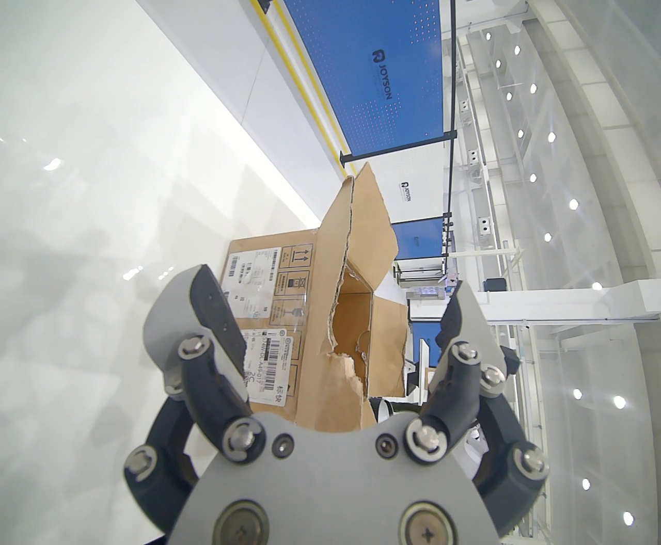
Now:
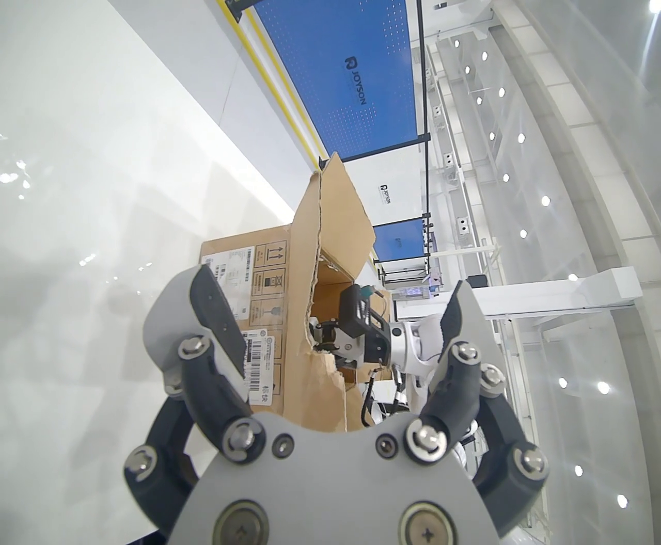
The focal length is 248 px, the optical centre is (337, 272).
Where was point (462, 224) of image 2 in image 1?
[484, 224]
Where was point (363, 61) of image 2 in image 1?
[391, 54]
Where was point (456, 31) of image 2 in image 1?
[488, 24]
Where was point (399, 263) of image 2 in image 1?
[416, 262]
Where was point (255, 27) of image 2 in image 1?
[283, 18]
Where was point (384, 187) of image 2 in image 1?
[405, 184]
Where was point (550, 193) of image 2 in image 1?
[579, 197]
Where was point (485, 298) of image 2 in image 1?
[502, 302]
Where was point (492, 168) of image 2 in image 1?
[519, 167]
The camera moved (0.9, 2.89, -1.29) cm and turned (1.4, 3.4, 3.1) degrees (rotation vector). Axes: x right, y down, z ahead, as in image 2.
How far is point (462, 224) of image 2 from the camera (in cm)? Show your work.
Match in image 1: (484, 224)
Lens distortion: small
With the camera's turn undone = (484, 224) rotated by (-1.4, -3.4, -3.1) degrees = (462, 224)
Shift in x = 462 - 462 = 0 px, too small to triangulate
Estimated depth: about 782.1 cm
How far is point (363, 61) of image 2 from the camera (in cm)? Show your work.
Match in image 1: (391, 54)
Lens distortion: too large to triangulate
Estimated depth: about 177.2 cm
